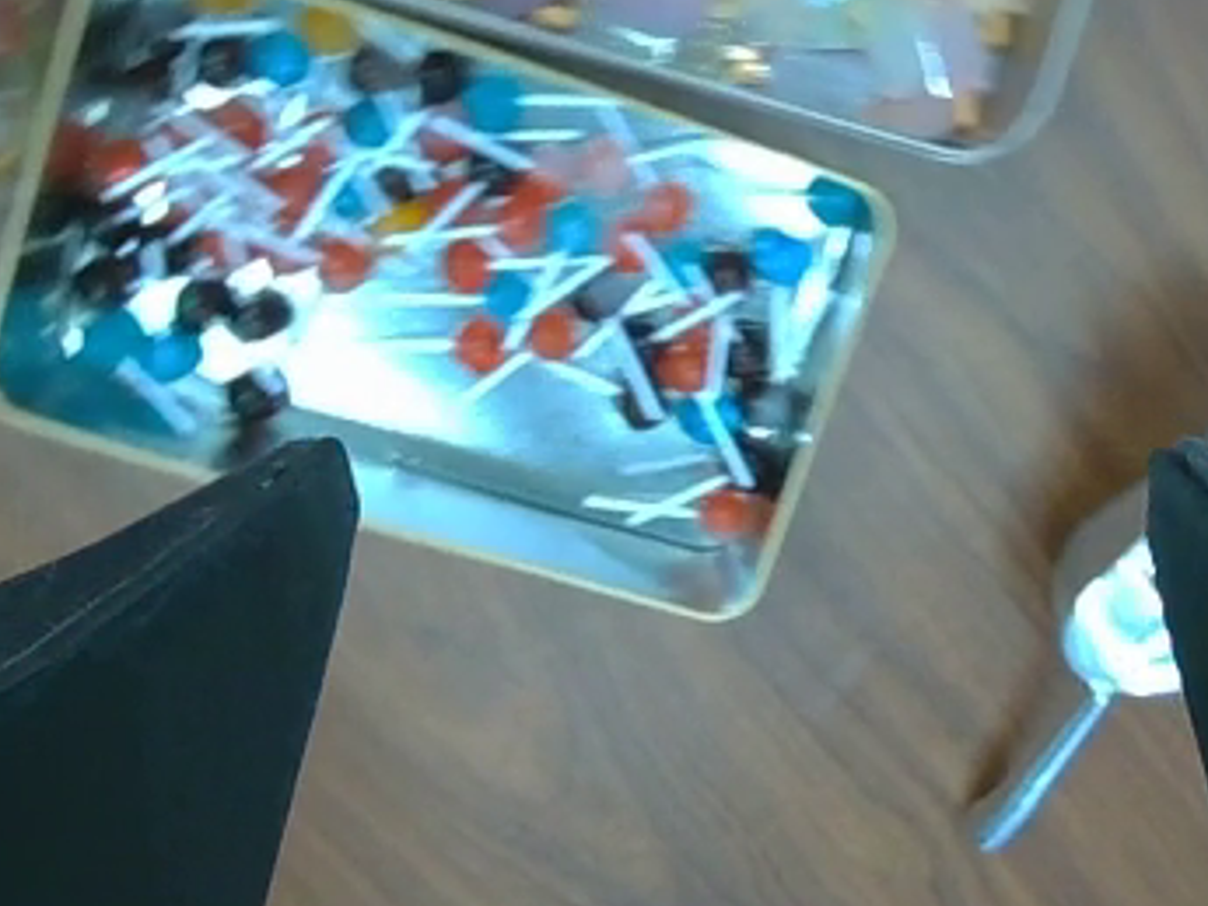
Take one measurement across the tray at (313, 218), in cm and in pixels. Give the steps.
Actual span ≈ 19.9 cm
Edges: (27, 161), (819, 419)
Span in the image = √((819 - 27)² + (419 - 161)²) = 833 px
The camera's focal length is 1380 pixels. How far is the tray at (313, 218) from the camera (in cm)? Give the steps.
Distance = focal length × actual span / span in the image = 1380 × 19.9 / 833 = 33.0 cm
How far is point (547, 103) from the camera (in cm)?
35.3
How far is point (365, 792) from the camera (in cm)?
39.4
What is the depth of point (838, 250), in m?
0.369
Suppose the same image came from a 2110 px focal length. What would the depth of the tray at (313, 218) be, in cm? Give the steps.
Distance = focal length × actual span / span in the image = 2110 × 19.9 / 833 = 50.4 cm
